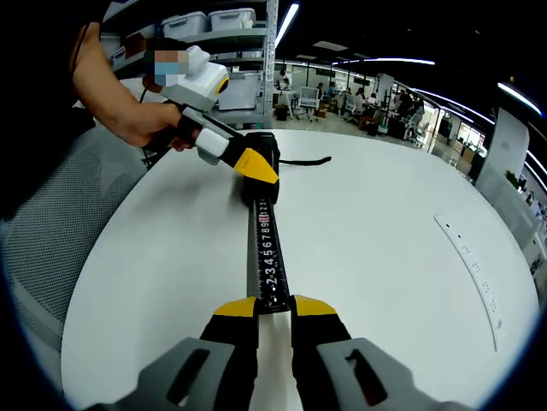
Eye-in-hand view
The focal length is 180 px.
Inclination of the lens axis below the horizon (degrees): 39 deg
